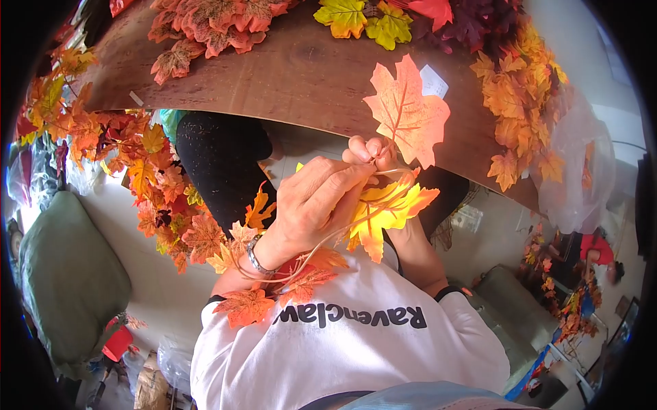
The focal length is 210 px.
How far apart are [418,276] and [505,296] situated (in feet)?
3.337

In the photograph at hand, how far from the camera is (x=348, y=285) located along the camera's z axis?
25.0 cm

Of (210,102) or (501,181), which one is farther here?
(501,181)

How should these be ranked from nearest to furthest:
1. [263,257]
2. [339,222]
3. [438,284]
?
[339,222] → [263,257] → [438,284]

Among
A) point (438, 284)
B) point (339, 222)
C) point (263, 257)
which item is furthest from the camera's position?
point (438, 284)

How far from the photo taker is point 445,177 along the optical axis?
41.6cm

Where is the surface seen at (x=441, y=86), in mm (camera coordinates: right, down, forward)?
(216, -234, 320)

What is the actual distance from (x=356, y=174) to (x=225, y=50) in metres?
0.303

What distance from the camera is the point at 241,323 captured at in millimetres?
198

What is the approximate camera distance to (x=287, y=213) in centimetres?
17.3

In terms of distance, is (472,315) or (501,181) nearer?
(472,315)

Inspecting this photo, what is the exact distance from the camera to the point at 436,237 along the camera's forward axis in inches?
38.48

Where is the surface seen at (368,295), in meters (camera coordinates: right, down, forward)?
(0.048, 0.111, 0.243)

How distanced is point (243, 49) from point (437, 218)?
0.523m

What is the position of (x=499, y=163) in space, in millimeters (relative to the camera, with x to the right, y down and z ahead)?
(392, -99, 367)

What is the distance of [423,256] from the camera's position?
1.015 feet

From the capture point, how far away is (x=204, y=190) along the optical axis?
1.011 feet

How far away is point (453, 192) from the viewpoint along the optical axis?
44.0 centimetres

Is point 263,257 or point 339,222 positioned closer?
point 339,222

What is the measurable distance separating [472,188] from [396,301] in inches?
37.57

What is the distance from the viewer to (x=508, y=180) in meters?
0.355

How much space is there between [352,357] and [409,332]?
2.75 inches

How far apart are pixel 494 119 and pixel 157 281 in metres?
1.576
